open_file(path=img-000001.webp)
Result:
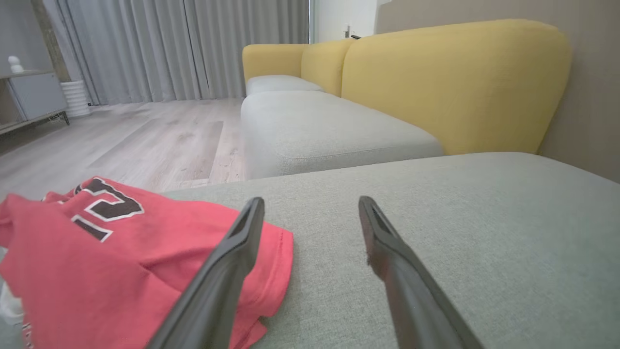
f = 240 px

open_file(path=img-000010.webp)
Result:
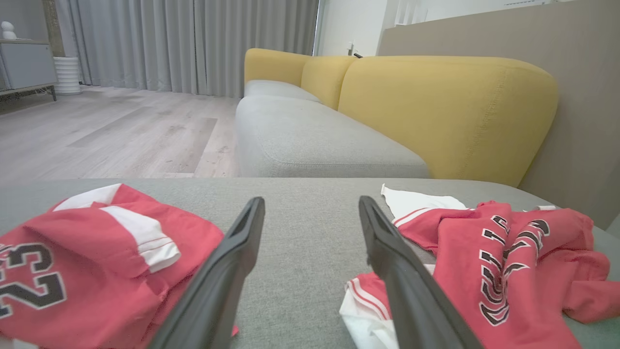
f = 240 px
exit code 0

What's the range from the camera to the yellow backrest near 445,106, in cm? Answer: about 78.1 cm
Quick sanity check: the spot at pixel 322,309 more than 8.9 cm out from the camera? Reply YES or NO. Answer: YES
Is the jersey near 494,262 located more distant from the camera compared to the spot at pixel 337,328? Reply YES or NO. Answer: YES
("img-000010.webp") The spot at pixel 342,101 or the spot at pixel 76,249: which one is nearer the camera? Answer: the spot at pixel 76,249
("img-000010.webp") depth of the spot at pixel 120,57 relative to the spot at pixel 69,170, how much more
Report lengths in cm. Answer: about 176.2 cm
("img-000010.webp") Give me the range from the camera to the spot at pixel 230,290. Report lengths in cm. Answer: about 6.7 cm
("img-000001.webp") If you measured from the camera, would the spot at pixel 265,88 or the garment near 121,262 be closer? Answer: the garment near 121,262
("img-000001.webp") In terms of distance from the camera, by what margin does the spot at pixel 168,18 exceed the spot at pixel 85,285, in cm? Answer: about 263.8 cm
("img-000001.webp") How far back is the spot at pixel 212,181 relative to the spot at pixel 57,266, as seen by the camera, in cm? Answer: about 106.4 cm
